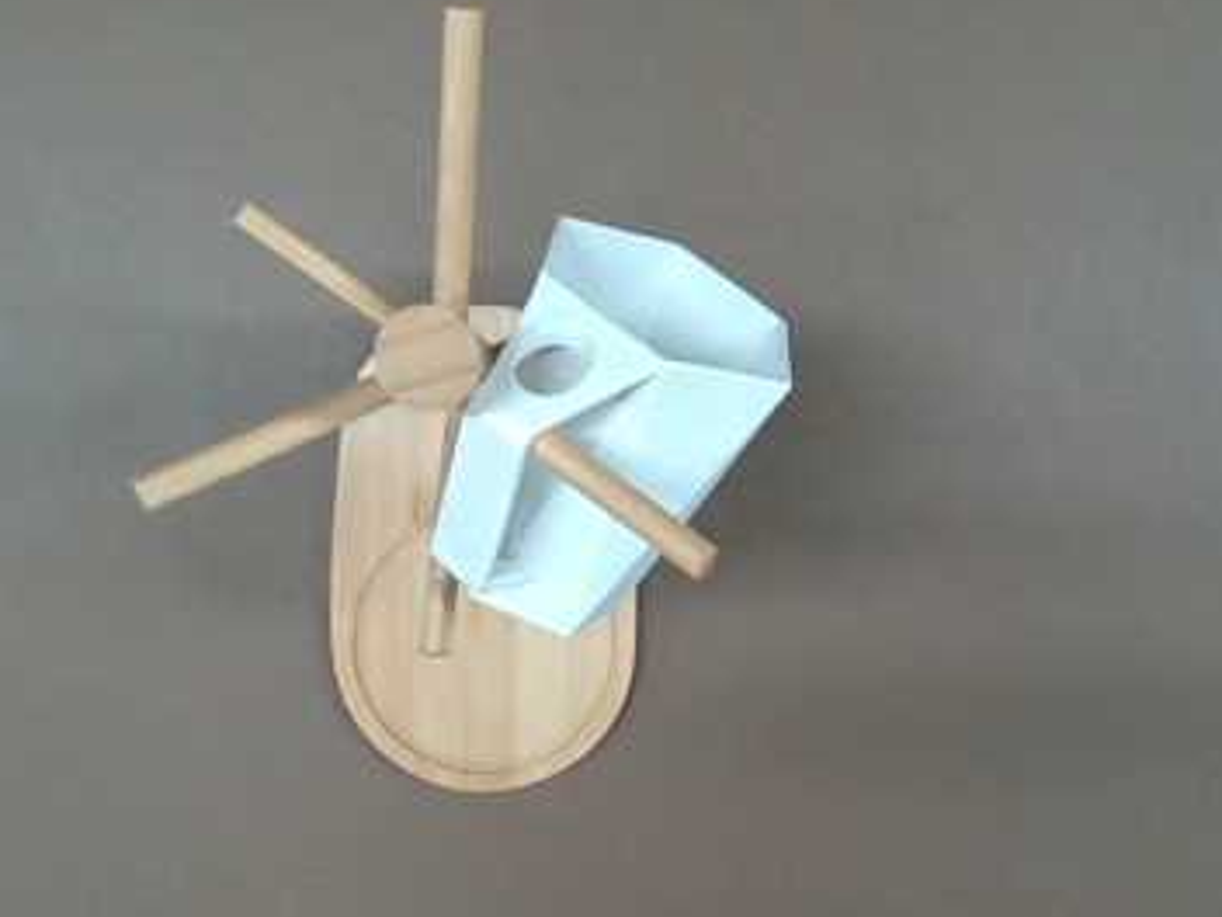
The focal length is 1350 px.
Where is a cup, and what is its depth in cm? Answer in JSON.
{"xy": [630, 411], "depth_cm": 36.3}
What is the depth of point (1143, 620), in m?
0.64
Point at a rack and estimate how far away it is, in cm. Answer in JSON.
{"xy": [487, 710], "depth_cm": 61.9}
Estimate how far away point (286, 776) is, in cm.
62.7
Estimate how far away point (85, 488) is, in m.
0.61
